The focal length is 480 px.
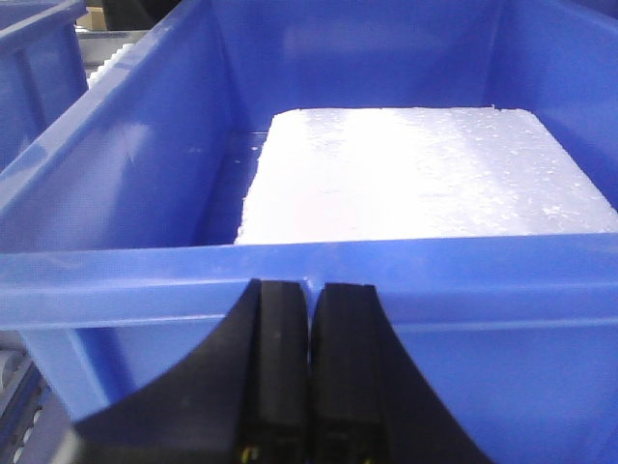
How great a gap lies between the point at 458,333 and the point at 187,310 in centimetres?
7.3

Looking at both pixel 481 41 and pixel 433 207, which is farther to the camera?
pixel 481 41

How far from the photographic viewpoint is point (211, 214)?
42.3 centimetres

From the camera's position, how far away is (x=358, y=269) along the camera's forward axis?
0.112 meters

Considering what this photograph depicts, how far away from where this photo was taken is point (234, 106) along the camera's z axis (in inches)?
21.85

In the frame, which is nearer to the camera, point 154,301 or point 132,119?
point 154,301

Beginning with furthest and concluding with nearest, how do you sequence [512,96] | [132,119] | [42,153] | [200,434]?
[512,96]
[132,119]
[42,153]
[200,434]

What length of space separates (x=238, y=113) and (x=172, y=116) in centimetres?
23.2

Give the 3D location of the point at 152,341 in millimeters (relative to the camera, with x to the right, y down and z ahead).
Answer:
(-43, 38, 141)

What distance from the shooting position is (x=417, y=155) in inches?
15.17

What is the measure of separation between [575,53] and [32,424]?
1.472 feet

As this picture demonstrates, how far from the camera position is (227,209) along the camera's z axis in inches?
17.66

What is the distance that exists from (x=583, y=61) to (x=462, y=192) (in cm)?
14.4

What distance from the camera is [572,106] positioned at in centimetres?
36.9

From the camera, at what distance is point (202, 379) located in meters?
0.076

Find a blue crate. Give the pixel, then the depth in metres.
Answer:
[145,280], 0.116 metres

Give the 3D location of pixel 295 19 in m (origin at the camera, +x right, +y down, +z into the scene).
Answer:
(-0.002, -0.219, 0.549)

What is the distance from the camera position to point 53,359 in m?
0.148
